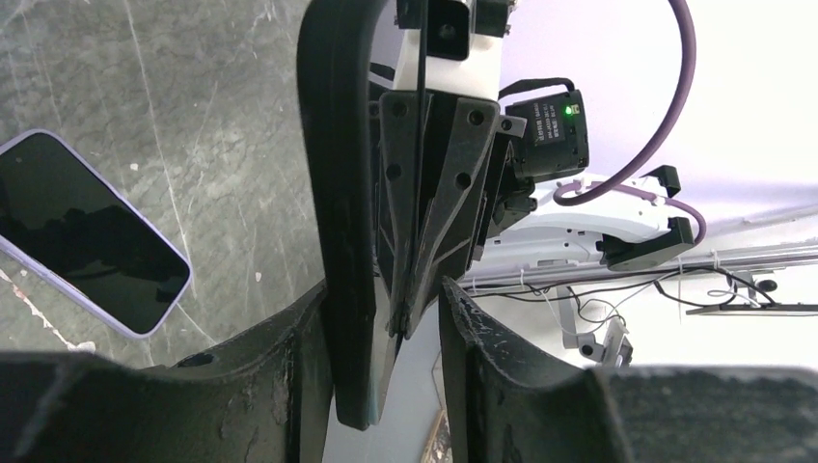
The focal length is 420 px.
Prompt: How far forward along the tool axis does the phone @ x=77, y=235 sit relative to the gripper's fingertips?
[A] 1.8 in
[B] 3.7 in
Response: [B] 3.7 in

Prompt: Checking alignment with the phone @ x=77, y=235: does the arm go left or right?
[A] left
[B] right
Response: [A] left

